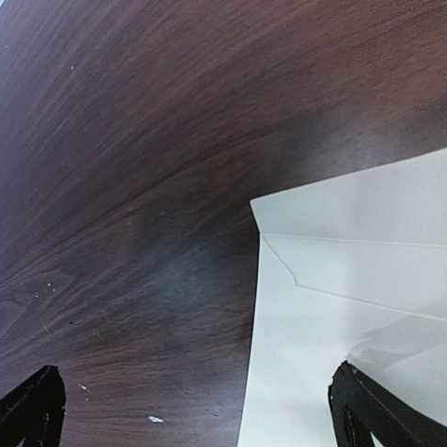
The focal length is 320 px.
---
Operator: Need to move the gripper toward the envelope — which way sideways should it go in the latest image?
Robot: right
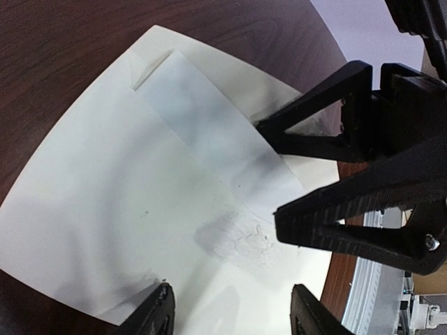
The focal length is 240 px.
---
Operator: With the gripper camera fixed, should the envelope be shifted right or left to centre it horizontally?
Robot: right
